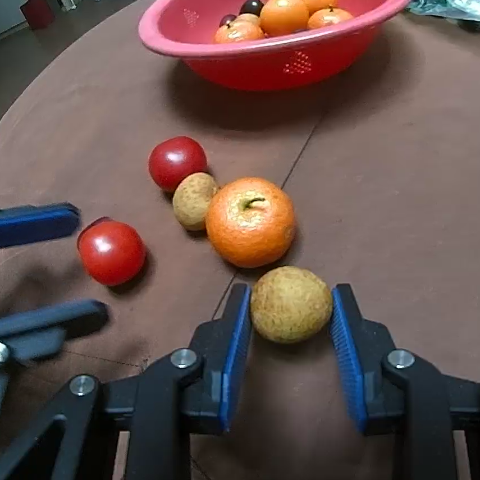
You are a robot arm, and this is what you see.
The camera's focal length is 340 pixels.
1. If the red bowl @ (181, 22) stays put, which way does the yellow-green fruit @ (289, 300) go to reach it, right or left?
Left
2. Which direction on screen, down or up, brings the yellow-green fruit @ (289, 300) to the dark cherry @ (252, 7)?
Up
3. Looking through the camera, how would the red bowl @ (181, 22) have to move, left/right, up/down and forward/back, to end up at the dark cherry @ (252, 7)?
56 millimetres right / 21 millimetres up / 17 millimetres forward
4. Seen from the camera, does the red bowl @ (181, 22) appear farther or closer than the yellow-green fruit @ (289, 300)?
Farther
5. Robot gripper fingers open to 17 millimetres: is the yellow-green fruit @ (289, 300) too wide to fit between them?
Yep
